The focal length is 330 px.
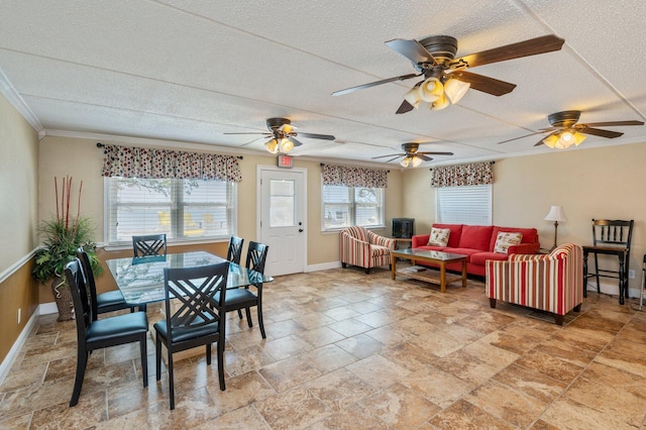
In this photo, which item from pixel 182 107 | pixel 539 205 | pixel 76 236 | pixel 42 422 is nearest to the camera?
pixel 42 422

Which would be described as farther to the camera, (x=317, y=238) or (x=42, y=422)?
(x=317, y=238)

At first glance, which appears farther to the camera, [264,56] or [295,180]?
[295,180]

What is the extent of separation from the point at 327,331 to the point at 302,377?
91 centimetres

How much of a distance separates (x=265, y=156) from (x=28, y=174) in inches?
125

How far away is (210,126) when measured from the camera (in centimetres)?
390

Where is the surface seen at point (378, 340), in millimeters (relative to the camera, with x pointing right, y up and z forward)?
(536, -1225, 3174)

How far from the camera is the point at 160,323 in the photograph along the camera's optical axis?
240cm

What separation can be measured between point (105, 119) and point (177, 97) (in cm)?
132

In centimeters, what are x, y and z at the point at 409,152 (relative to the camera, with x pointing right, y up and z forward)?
(137, 99, 518)

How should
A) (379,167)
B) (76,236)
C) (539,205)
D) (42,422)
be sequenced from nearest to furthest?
(42,422) < (76,236) < (539,205) < (379,167)

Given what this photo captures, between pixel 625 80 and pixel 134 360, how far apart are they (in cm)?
452

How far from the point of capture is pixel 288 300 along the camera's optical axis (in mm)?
4469

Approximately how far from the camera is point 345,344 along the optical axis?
121 inches

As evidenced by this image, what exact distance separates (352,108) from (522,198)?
422 cm

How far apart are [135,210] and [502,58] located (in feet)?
15.4

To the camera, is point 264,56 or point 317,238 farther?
point 317,238

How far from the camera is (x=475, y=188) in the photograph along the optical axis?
21.3ft

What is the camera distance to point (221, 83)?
2.55 m

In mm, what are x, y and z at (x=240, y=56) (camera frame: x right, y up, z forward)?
(-529, 1022, 2092)

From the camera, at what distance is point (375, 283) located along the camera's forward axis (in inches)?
215

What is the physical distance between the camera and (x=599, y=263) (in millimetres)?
4988

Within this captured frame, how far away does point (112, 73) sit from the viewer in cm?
235
